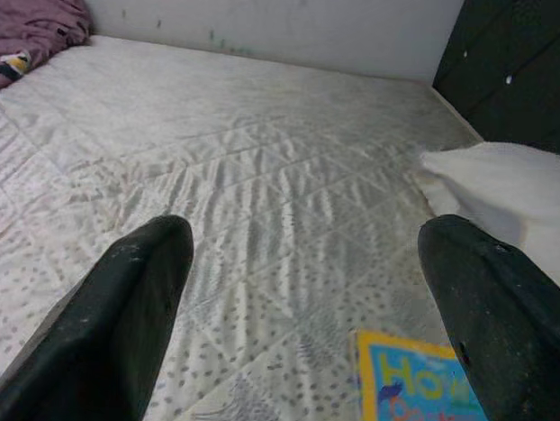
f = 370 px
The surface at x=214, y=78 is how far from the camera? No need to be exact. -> 1.10 m
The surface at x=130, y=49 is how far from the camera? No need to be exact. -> 1.21 m
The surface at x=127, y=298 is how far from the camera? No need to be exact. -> 0.06 m
